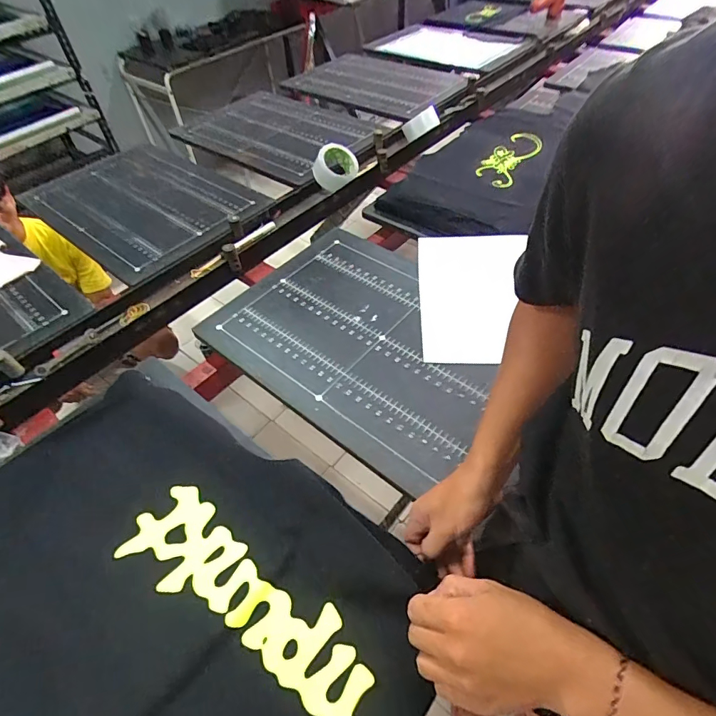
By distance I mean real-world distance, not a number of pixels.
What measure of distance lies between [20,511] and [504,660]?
60.2cm

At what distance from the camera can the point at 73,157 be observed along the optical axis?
222.0 centimetres

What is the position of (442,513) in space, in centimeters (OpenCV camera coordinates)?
(8.6, 15.8, 43.6)

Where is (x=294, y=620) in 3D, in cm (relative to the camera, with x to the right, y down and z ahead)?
(-6.6, 27.2, 44.4)

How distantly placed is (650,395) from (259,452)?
44.6 cm

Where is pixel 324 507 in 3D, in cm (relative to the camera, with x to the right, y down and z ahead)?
(-3.8, 17.1, 48.9)

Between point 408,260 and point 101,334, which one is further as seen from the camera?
point 408,260

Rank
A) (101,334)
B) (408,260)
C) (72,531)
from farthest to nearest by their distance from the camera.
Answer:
(408,260)
(101,334)
(72,531)

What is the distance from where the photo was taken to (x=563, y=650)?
304mm

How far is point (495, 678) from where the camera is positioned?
307mm

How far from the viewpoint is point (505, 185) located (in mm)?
983

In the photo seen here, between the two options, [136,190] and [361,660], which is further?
[136,190]

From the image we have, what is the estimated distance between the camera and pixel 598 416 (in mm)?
261

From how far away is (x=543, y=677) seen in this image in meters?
0.302

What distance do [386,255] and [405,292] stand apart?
0.452ft

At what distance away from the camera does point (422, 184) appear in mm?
1012

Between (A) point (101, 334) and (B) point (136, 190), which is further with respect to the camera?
(B) point (136, 190)

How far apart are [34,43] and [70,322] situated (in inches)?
63.51

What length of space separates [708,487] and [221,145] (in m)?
1.544

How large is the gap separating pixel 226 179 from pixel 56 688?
113.5 centimetres

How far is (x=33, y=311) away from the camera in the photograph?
33.73 inches

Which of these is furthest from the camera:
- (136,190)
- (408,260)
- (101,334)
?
(136,190)

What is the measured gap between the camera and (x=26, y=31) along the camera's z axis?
5.208 feet
